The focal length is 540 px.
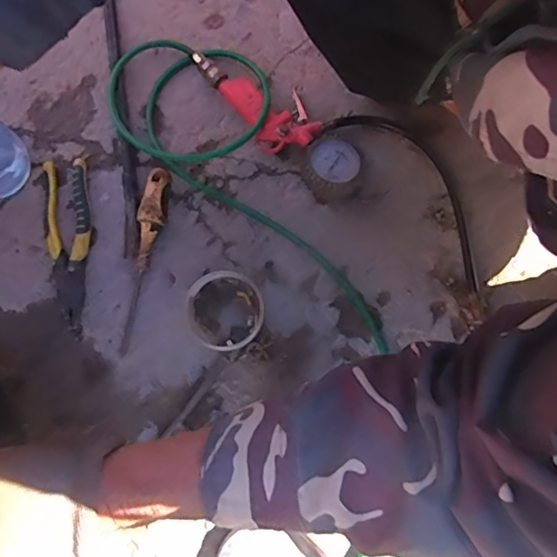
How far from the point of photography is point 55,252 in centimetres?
61.5

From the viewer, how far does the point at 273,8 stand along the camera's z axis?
2.248 feet

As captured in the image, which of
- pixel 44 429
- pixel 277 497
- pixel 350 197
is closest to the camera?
pixel 277 497

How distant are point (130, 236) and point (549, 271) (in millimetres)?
482

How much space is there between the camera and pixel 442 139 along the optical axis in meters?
0.660

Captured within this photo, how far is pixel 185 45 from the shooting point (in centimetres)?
67.3

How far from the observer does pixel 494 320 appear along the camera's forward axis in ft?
1.092

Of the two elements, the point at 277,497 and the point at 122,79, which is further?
the point at 122,79

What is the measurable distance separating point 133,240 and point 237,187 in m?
0.138

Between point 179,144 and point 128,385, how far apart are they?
29.0cm

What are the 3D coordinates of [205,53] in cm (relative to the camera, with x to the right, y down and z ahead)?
(-8.9, -27.4, 65.0)

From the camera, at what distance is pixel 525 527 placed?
10.53 inches

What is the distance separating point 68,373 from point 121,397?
6.6cm

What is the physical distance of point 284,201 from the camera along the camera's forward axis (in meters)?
0.642

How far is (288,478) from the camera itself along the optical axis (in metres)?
0.312

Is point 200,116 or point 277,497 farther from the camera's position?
point 200,116

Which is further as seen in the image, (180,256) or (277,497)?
(180,256)

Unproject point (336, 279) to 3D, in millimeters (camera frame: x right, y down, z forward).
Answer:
(67, 1, 631)

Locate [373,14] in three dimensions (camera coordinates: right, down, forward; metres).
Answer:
(0.077, -0.215, 0.435)

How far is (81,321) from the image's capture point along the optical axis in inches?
24.30

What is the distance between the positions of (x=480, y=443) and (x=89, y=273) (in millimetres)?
477

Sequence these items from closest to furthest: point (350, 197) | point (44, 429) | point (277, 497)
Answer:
point (277, 497) < point (44, 429) < point (350, 197)

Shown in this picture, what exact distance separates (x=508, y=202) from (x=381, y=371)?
0.387m
